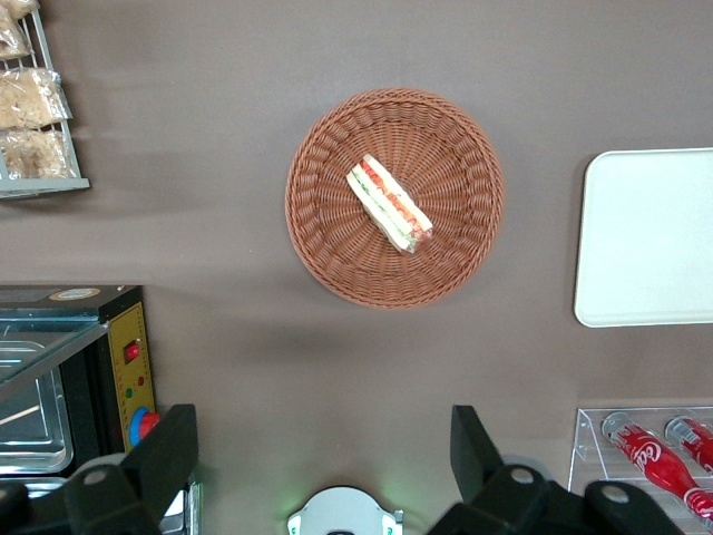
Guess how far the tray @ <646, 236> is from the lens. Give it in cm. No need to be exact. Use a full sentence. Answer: The tray @ <646, 236> sits 64cm from the camera.
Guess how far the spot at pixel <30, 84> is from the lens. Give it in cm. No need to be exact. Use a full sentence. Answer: The spot at pixel <30, 84> sits 55cm from the camera.
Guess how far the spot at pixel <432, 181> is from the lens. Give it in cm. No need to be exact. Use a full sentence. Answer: The spot at pixel <432, 181> sits 61cm from the camera.
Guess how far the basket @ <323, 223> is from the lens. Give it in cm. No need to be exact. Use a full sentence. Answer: The basket @ <323, 223> sits 63cm from the camera.
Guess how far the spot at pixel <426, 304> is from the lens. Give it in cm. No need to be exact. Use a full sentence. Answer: The spot at pixel <426, 304> sits 67cm from the camera.
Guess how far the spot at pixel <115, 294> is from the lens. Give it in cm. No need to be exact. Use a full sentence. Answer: The spot at pixel <115, 294> sits 60cm from the camera.
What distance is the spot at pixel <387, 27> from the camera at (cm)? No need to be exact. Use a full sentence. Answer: The camera is separated from the spot at pixel <387, 27> by 58cm.
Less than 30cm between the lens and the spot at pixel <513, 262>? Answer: No.
